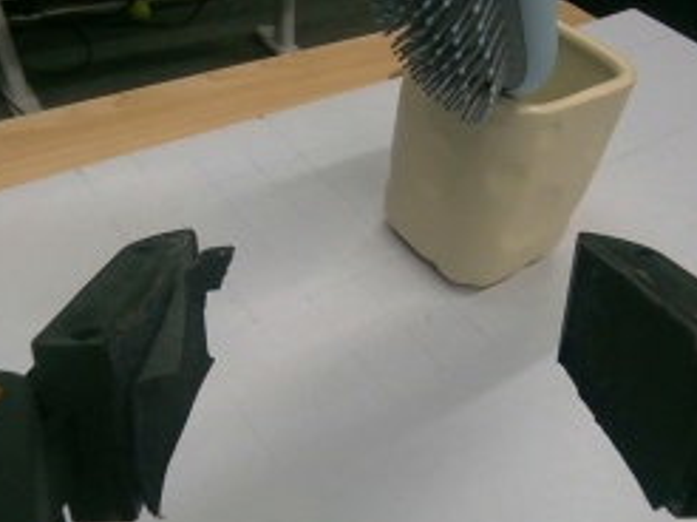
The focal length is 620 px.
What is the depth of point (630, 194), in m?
0.392
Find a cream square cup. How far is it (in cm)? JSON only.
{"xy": [488, 180], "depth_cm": 26.5}
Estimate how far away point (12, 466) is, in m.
0.061
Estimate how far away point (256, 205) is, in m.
0.349
